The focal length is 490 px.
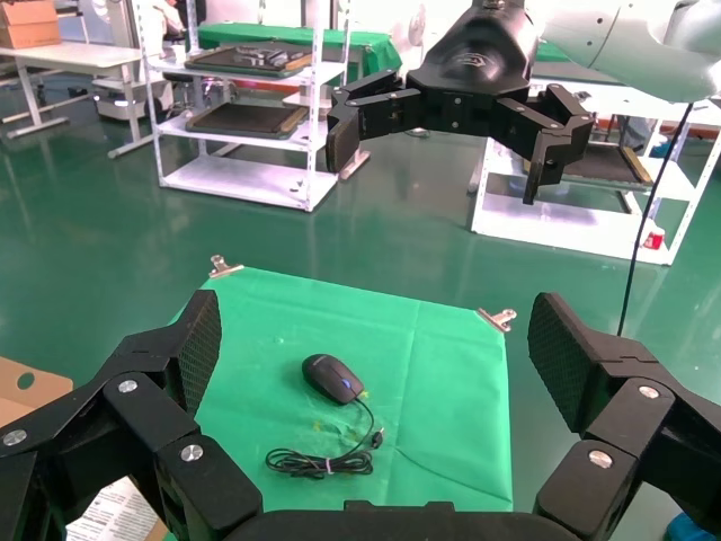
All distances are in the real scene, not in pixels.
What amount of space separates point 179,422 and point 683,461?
0.333 feet

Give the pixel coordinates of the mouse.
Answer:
(332,378)

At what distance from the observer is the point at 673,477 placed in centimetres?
10.3

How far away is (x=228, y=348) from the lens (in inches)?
32.43

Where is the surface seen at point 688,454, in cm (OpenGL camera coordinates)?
(6.6, -3.7, -9.9)

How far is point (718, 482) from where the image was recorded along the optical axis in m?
0.097

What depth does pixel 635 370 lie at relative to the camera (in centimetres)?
11.6

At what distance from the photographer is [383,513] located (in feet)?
0.236

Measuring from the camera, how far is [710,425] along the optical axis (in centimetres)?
9.9

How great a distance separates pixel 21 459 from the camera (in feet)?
0.272

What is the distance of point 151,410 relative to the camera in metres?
0.095

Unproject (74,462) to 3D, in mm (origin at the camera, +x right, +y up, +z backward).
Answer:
(-56, -38, -93)
